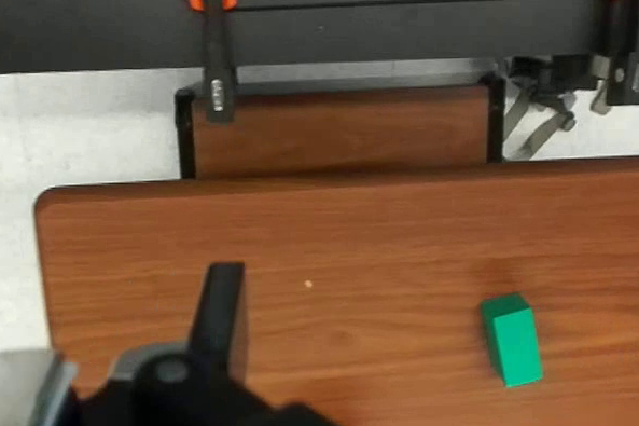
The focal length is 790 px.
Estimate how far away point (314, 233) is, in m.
0.57
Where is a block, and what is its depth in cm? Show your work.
Location: (510, 329)
Endpoints: (503, 296), (521, 384)
Size in pixels = √((521 - 503)² + (384 - 296)²) = 90 px
Physical size ≈ 6.8 cm
Distance from the camera = focal length · physical size / size in pixels = 790 · 6.8 / 90 = 59.7 cm
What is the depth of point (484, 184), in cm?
58.6
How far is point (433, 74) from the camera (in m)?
1.34
